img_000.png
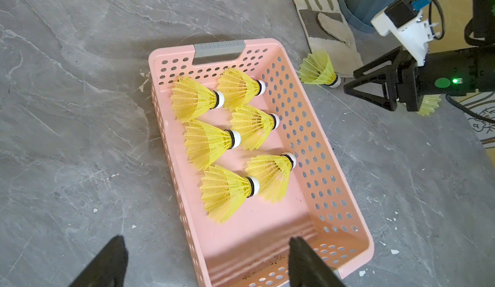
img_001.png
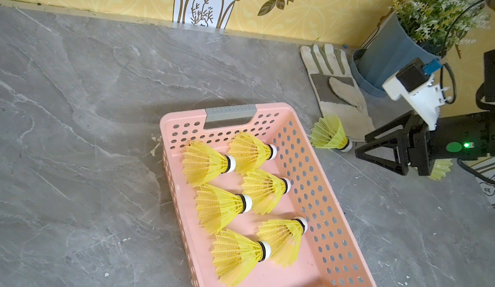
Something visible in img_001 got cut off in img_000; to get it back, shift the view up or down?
up
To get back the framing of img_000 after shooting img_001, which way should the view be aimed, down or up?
down
